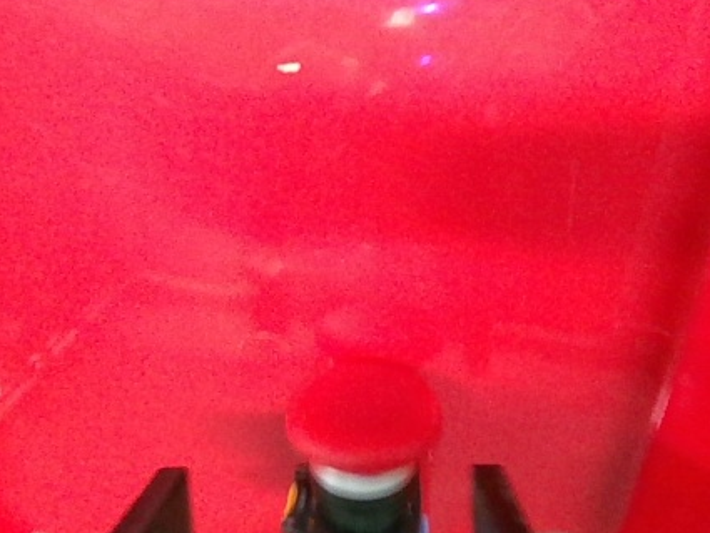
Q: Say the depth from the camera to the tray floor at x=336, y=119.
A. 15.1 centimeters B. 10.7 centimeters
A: A. 15.1 centimeters
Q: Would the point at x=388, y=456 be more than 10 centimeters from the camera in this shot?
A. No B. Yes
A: B. Yes
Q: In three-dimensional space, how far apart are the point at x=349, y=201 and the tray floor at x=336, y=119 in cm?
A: 2.0 centimeters
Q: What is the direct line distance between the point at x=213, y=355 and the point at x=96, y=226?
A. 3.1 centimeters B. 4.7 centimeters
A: B. 4.7 centimeters
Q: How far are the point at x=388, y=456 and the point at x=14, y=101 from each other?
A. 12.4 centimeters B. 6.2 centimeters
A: A. 12.4 centimeters
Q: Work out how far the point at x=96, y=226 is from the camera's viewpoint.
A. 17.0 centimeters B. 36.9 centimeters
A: A. 17.0 centimeters
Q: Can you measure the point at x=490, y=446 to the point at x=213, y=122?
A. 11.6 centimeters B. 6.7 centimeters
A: A. 11.6 centimeters
